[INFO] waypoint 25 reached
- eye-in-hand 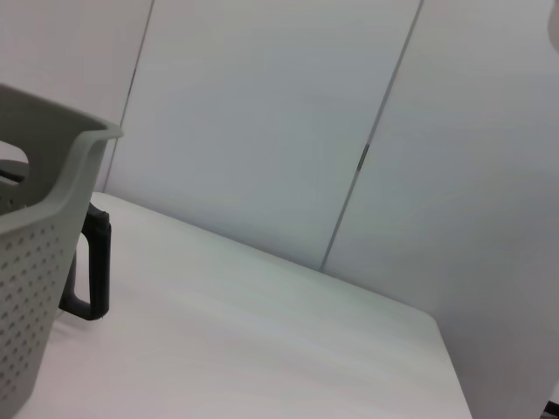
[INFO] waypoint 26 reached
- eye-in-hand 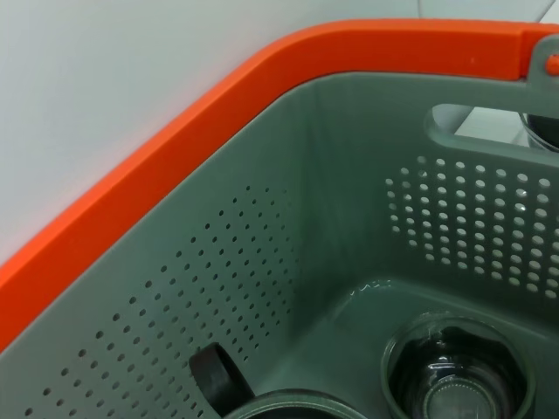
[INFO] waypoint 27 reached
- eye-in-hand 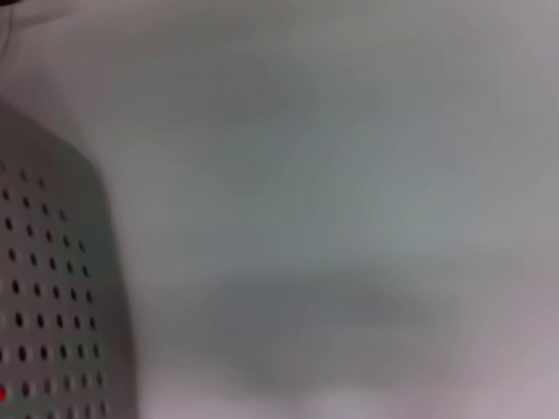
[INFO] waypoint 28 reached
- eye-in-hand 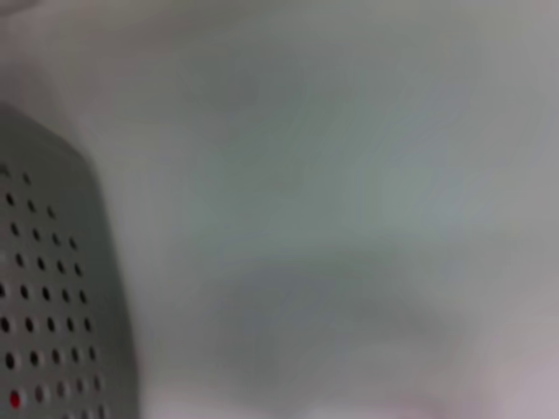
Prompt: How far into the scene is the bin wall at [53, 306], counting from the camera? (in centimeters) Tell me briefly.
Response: Around 16.7 cm.

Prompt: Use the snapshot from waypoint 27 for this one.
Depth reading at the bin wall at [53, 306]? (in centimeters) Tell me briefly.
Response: 17.1 cm.

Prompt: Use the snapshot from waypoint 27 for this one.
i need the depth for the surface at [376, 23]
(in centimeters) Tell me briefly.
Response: Roughly 23.6 cm.

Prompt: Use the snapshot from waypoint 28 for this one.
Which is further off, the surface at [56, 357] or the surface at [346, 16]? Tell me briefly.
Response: That would be the surface at [346, 16].

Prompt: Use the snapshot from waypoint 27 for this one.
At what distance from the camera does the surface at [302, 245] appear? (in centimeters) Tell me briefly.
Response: Somewhere near 22.2 cm.

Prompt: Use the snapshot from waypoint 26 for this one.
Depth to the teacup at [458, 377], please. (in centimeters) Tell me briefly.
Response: It's roughly 29.9 cm from the lens.

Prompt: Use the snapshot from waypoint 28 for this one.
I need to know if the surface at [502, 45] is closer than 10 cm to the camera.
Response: no

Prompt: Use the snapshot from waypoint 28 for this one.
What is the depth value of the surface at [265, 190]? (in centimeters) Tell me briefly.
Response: Somewhere near 21.7 cm.

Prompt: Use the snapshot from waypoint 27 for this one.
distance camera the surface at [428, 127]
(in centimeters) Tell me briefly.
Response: I'd estimate 22.1 cm.

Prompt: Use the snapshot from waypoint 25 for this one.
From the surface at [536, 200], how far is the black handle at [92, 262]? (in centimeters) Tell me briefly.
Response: It's about 63.1 cm.

